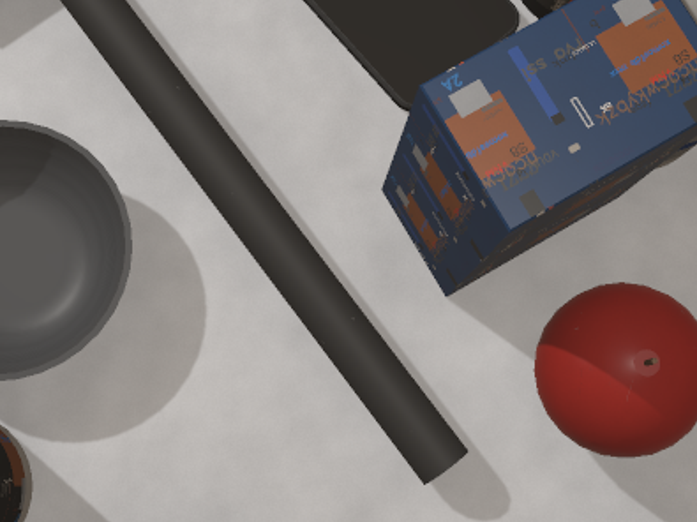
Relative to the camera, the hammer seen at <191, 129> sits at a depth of 54 cm.
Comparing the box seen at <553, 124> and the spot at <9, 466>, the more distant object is the spot at <9, 466>.
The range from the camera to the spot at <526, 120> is 41 cm.
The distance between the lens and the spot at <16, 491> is 50 cm.
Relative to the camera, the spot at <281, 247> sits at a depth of 53 cm.
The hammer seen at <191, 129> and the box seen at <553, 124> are 19 cm apart.
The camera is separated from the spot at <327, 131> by 57 cm.
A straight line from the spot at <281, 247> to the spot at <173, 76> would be 9 cm long.
